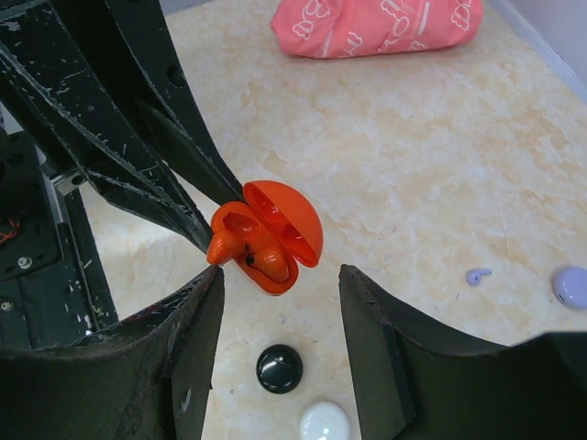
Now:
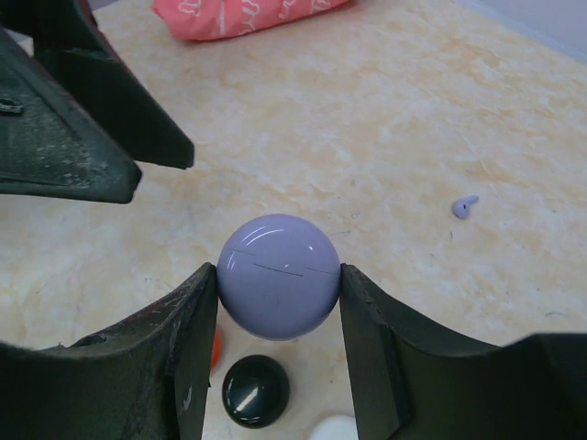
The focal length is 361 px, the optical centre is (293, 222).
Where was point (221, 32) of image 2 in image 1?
[323, 55]
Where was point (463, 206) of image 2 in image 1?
[475, 277]
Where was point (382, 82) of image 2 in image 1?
[449, 139]
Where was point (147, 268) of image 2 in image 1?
hidden
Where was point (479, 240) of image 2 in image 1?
[478, 307]
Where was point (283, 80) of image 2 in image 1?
[364, 115]
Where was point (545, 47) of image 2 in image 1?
out of view
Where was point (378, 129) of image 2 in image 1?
[430, 185]
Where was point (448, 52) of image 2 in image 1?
[520, 122]
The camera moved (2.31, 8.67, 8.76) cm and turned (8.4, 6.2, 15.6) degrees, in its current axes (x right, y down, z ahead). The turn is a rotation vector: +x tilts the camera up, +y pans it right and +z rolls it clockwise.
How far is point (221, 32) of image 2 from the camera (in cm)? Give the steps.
In image 1: (323, 55)
Lens distortion: small
Corrected for the turn = (323, 55) rotated by (-8.4, -6.2, -15.6) degrees = (247, 118)
Disparity in y = 118 - 32 = 86 px
Pixels from centre = 118 - 222 = -104 px
Depth = (focal length * move down - pixels from centre * move ahead) / disparity = (361 * 8.67 - (-104) * 8.76) / 86 = (3129.87 - (-911.04)) / 86 = 4040.91 / 86 = 47.0 cm
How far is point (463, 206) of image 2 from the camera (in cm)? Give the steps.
In image 1: (475, 277)
Lens distortion: small
Corrected for the turn = (475, 277) rotated by (-8.4, -6.2, -15.6) degrees = (447, 283)
Disparity in y = 283 - 206 = 77 px
Pixels from centre = 283 - 222 = 61 px
Depth = (focal length * move down - pixels from centre * move ahead) / disparity = (361 * 8.67 - 61 * 8.76) / 77 = (3129.87 - 534.36) / 77 = 2595.51 / 77 = 33.7 cm
